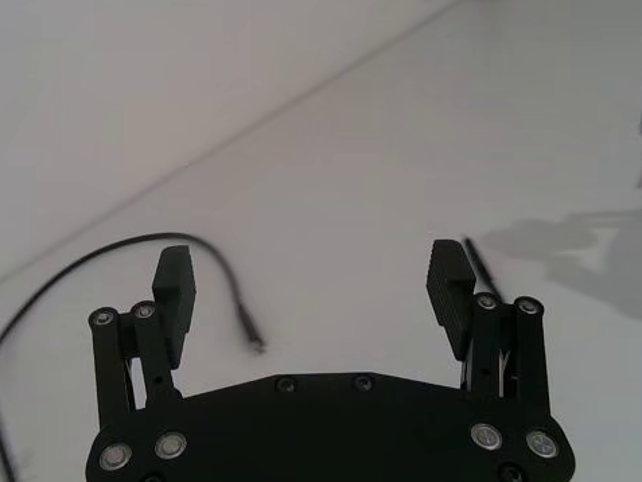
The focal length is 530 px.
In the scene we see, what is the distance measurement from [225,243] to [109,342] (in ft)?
0.974

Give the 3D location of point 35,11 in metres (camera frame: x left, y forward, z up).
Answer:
(0.221, 0.393, 0.178)

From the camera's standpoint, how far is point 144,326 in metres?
0.142

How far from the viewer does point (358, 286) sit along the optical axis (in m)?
0.350

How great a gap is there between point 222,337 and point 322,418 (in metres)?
0.252

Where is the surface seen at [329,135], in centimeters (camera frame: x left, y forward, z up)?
(-0.8, 53.5, 10.7)

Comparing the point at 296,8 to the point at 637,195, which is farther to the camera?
the point at 296,8

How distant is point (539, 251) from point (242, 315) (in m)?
0.194

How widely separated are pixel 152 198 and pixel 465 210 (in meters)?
0.304

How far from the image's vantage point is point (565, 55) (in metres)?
0.530

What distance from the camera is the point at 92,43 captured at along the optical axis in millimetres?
437

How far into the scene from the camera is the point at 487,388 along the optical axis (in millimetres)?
128

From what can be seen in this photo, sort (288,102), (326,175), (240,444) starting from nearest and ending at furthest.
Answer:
1. (240,444)
2. (326,175)
3. (288,102)

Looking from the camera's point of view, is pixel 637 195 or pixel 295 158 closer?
pixel 637 195

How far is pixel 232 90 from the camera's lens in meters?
0.574

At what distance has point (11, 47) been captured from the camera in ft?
1.270

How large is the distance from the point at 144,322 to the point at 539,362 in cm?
10.3

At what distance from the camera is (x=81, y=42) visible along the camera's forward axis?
430 millimetres

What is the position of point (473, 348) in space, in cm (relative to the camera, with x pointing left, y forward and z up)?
(-3.9, 13.9, -2.8)

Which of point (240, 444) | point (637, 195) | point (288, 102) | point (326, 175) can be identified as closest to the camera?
point (240, 444)

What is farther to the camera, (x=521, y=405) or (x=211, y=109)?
(x=211, y=109)

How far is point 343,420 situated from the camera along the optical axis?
0.106 meters

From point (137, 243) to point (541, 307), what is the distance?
0.385 metres
